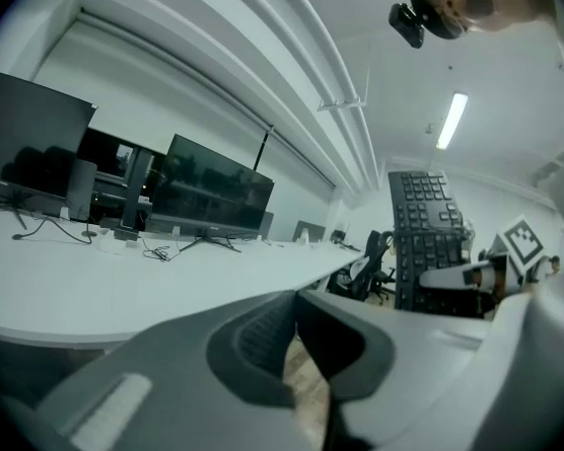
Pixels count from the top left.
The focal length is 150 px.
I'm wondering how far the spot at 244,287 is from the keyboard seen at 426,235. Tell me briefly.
55.7 cm or so.
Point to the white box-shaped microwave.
This image doesn't seem to have a white box-shaped microwave in it.
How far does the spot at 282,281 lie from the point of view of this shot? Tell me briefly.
68.3 cm from the camera.
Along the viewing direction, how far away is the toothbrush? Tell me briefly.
This image doesn't seem to have a toothbrush in it.
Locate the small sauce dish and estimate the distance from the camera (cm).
I don't see the small sauce dish anywhere in the frame.
